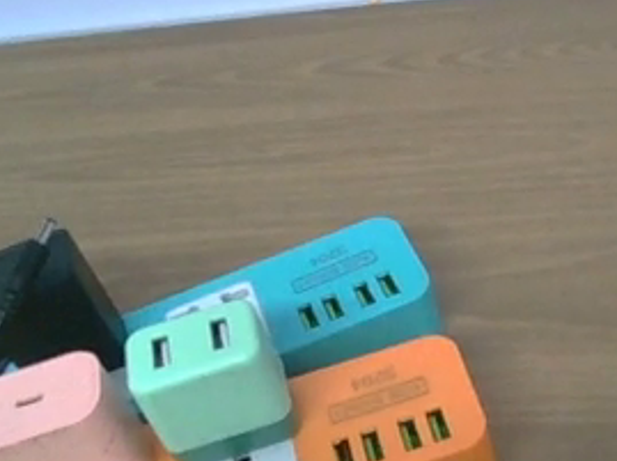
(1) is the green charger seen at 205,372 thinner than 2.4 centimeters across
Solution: No
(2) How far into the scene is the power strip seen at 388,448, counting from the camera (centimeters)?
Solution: 28.2 centimeters
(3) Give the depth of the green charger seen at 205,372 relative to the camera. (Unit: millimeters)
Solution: 256 millimeters
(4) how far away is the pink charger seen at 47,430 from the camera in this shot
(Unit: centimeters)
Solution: 25.3 centimeters
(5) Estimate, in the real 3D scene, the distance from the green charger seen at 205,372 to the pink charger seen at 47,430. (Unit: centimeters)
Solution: 4.7 centimeters
